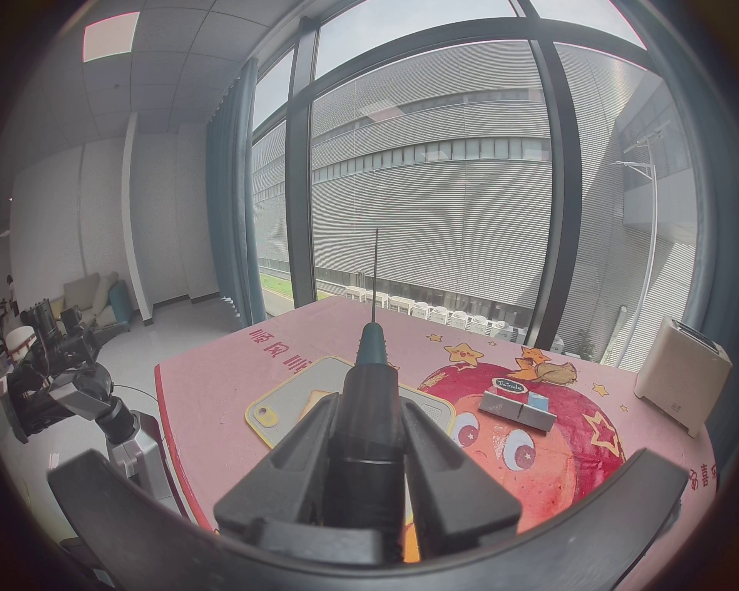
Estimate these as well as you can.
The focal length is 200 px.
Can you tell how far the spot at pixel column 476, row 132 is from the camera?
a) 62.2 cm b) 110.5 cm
a) 62.2 cm
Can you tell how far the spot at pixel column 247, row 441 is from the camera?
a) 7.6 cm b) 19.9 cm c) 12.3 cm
b) 19.9 cm
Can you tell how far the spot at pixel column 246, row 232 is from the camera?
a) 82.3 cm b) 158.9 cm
b) 158.9 cm
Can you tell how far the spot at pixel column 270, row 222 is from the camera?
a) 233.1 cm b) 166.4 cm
b) 166.4 cm
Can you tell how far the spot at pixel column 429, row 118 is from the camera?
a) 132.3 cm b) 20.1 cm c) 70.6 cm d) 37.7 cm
c) 70.6 cm
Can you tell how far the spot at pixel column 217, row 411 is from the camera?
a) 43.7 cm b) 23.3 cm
b) 23.3 cm
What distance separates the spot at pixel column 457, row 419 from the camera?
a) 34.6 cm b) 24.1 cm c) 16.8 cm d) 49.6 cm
b) 24.1 cm
